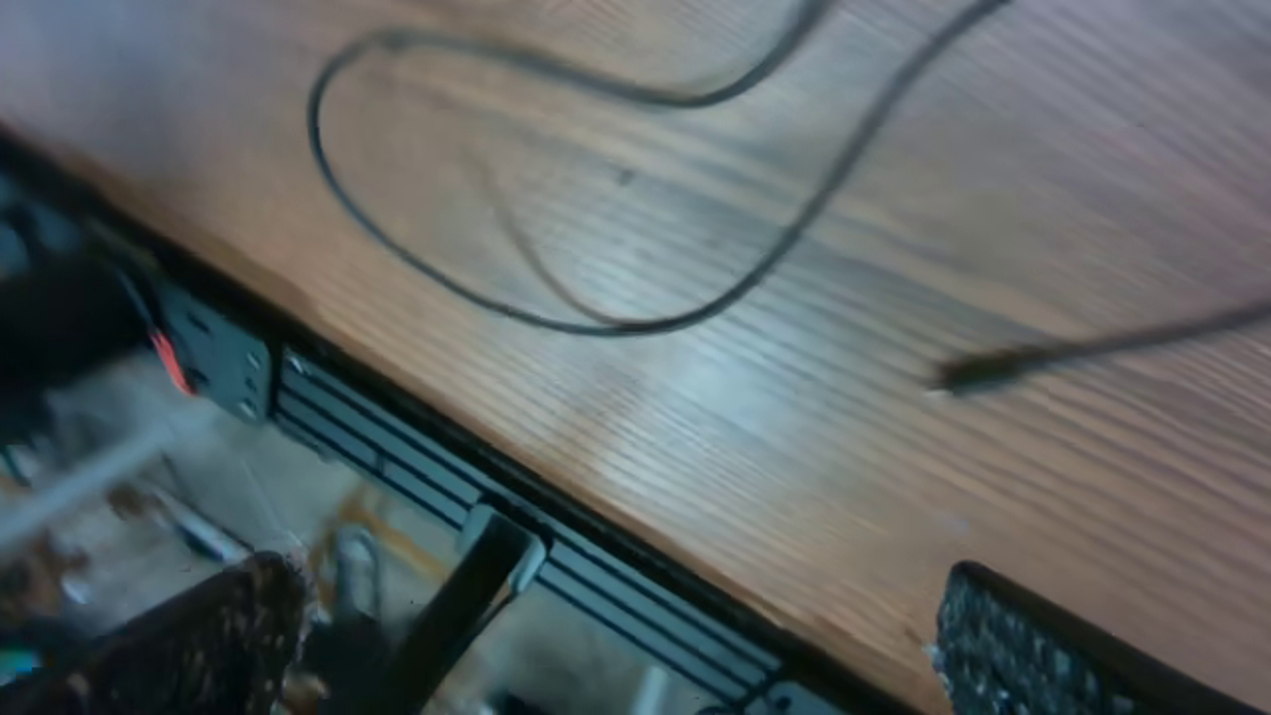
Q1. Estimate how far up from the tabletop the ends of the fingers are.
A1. roughly 16.7 centimeters

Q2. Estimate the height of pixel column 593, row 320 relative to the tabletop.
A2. roughly 0.0 centimeters

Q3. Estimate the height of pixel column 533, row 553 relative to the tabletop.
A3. roughly 3.0 centimeters

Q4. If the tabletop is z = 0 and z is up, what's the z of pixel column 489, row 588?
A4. roughly 5.7 centimeters

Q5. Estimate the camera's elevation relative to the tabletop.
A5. roughly 22.7 centimeters

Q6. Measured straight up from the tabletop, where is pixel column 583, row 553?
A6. roughly 1.8 centimeters

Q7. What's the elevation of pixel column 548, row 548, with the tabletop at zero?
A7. roughly 2.4 centimeters

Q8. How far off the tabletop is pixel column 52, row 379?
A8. roughly 8.6 centimeters

